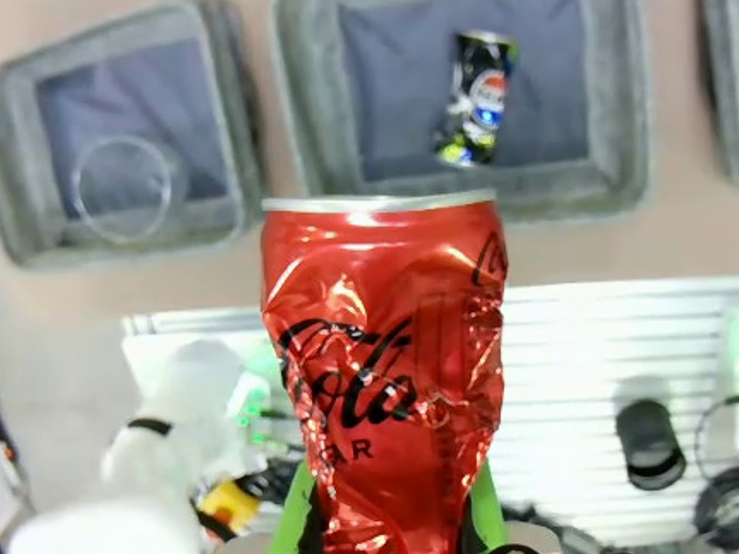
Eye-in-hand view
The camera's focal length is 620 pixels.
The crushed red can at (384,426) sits 117 millimeters from the camera.
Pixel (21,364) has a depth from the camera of 1995 millimeters.
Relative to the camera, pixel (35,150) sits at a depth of 611 millimeters.
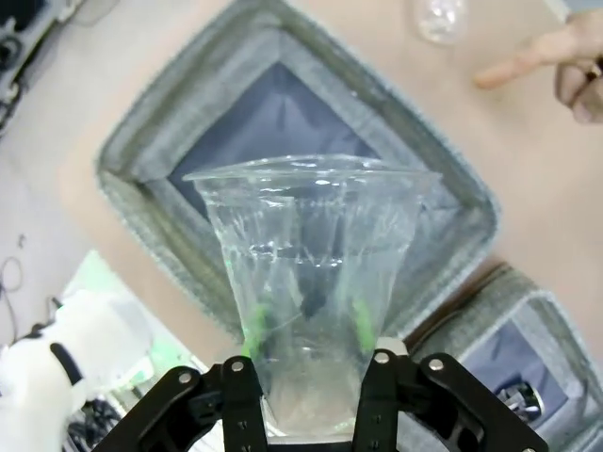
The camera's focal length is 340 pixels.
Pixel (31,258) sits 1325 millimeters from the camera.
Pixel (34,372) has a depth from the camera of 275 millimeters.
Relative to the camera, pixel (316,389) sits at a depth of 105 millimeters.
